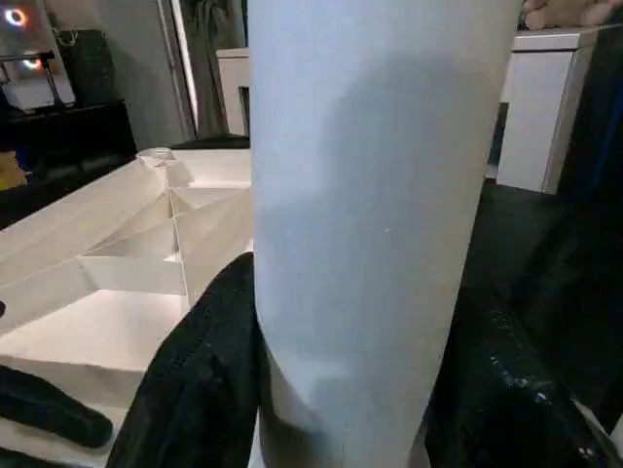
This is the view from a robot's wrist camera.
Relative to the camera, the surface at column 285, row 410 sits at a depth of 7.6 centimeters.
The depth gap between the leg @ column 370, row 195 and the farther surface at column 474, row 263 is 30.2 centimeters.
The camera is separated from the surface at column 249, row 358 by 7.3 centimeters.
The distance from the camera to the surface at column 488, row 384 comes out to 6.6 centimeters.
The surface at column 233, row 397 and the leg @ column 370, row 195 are 4.2 centimeters apart.
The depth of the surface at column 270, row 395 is 7.8 centimeters.
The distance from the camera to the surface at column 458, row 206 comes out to 5.9 centimeters.
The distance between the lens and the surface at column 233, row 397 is 6.7 centimeters.
